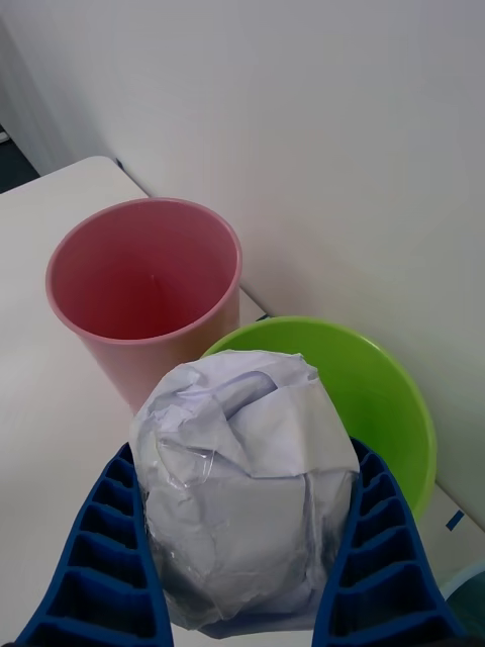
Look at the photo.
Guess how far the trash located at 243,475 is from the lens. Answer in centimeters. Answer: 9.5
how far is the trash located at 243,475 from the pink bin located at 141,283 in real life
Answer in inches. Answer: 15.1
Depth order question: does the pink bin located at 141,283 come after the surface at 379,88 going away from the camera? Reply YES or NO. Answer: YES
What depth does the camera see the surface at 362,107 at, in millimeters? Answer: 276
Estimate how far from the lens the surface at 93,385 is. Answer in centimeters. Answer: 51.7
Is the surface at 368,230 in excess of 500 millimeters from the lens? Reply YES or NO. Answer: NO
